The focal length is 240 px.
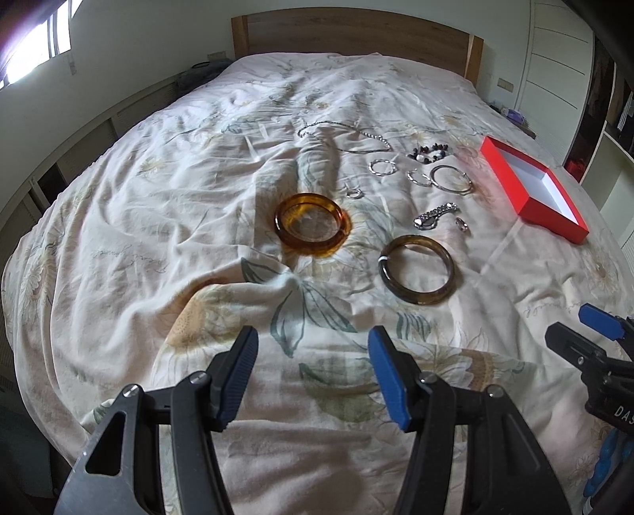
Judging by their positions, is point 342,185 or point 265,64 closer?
point 342,185

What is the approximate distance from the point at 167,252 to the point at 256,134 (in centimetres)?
26.9

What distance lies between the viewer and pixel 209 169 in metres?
0.300

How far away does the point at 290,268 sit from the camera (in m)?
0.219

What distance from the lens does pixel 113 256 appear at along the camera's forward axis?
0.214 meters

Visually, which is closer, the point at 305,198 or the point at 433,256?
the point at 433,256

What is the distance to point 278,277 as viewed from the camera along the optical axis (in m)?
0.190

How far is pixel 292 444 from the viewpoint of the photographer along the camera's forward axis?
10.5 centimetres

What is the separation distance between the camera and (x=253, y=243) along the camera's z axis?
0.705ft

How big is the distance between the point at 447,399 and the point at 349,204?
0.241 meters

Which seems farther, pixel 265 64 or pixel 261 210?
pixel 265 64

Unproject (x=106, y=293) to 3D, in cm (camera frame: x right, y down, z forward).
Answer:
(-22.1, 2.8, 18.8)

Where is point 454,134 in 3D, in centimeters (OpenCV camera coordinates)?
(32.1, -30.2, 42.6)

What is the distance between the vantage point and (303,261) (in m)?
0.227

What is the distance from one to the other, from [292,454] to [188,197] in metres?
0.290

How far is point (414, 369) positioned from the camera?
7.9 centimetres

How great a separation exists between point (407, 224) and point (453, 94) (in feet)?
3.838
